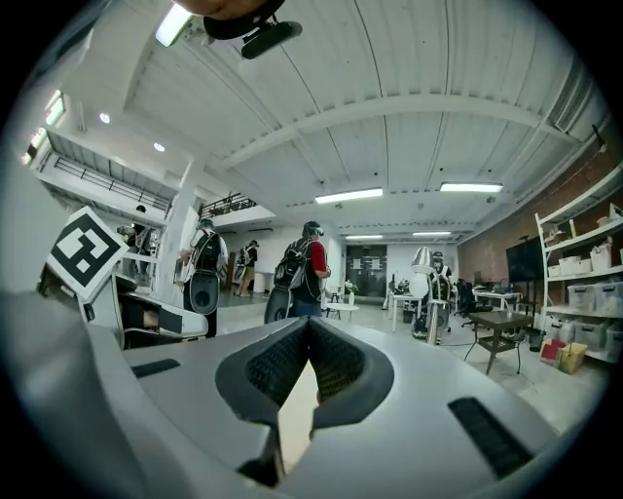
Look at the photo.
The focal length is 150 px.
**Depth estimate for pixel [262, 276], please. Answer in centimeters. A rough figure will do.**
495 cm

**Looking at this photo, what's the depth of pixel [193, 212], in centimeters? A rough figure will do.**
347 cm

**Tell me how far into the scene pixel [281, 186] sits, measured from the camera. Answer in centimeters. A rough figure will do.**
305 cm

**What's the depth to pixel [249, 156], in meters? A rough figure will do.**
1.93 m

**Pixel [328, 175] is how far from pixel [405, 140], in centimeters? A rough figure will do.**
142 cm

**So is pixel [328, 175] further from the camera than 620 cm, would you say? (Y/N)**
N

